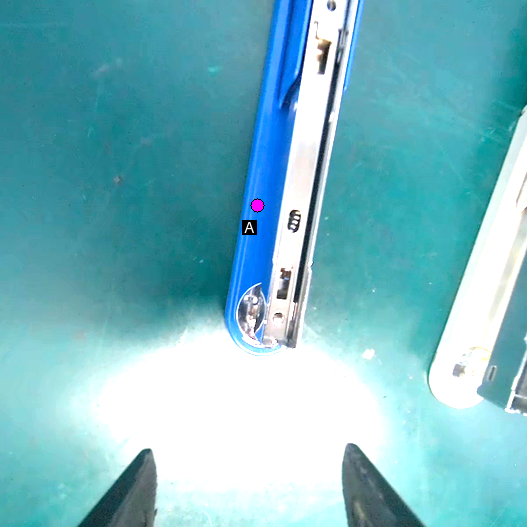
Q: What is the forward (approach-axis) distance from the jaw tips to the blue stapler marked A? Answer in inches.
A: 2.8 in
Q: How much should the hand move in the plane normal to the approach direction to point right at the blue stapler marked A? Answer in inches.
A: 0.2 in to the right; 2.2 in up
